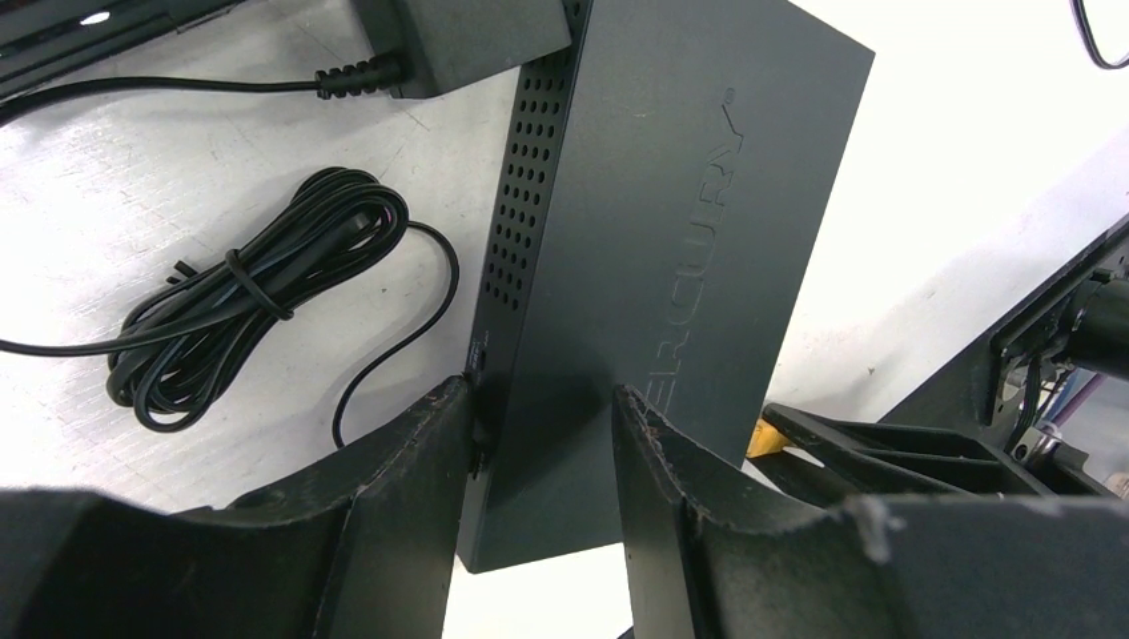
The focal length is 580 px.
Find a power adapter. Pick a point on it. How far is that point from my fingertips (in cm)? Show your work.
Where the fingertips would meet: at (541, 392), depth ~ 14.9 cm
Power adapter: at (449, 40), depth ~ 10.4 cm
Forward = object depth - fingertip depth = 10.4 - 14.9 = -4.5 cm
Right of the fingertips ~ -1.5 cm
Down from the fingertips ~ -6.9 cm
Distance = sqrt(forward**2 + right**2 + down**2) = sqrt((-4.5)**2 + (-1.5)**2 + (-6.9)**2) = 8.4 cm
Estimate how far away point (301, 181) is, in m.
0.12
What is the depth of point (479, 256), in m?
0.15
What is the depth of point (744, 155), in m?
0.15
